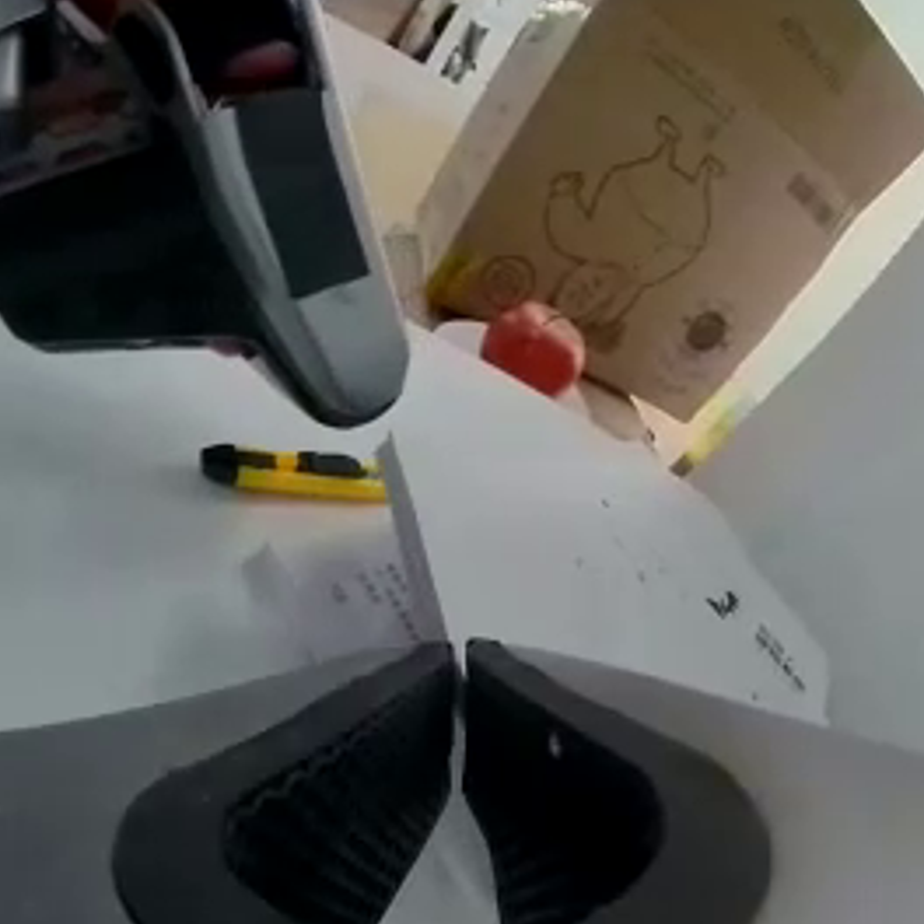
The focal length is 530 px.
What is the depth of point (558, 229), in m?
0.43
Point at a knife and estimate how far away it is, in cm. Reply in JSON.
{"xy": [295, 474], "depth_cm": 16.1}
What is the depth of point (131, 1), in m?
0.08
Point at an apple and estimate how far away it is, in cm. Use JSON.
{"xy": [526, 348], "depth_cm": 37.4}
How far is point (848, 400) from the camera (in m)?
0.35
